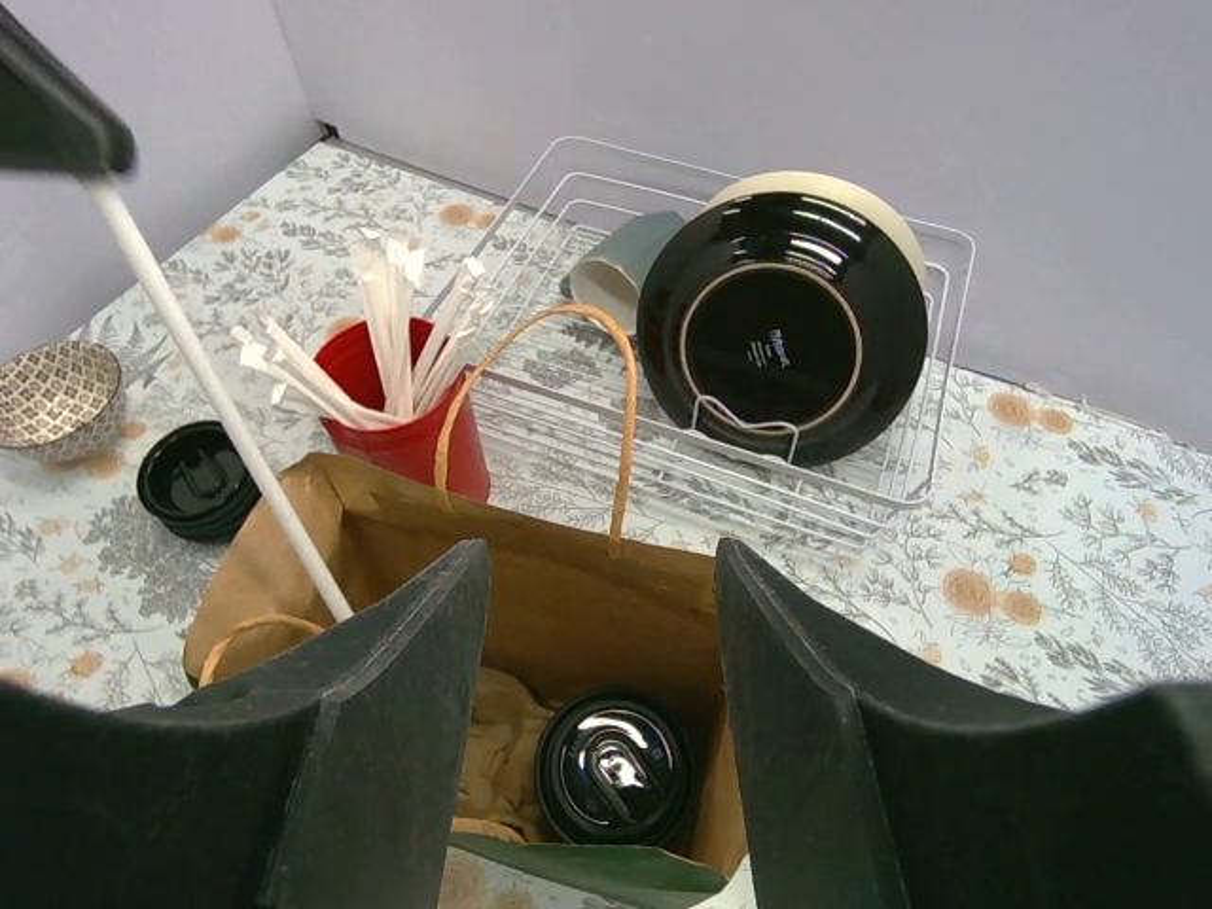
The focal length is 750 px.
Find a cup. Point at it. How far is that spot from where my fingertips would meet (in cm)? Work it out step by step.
Where the fingertips would meet: at (599, 558), depth: about 14.9 cm
Cup: at (608, 275), depth: about 66.3 cm
Forward = object depth - fingertip depth = 66.3 - 14.9 = 51.4 cm
Right of the fingertips: about 0.3 cm
Down from the fingertips: about -18.6 cm
Total distance = sqrt(forward^2 + right^2 + down^2) = sqrt(51.4^2 + 0.3^2 + (-18.6)^2) = 54.7 cm
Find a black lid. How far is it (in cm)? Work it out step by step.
Pixel: (612, 762)
Edge pixels: (536, 768), (692, 768)
Size in pixels = 692 - 536 = 156 px
Physical size: about 8.3 cm
Depth = focal length * physical size / size in pixels = 750 * 8.3 / 156 = 39.9 cm
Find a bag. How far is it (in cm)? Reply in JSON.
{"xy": [595, 610], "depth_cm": 37.5}
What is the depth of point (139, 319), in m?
0.750
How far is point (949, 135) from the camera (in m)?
0.595
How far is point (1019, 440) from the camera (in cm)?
66.5
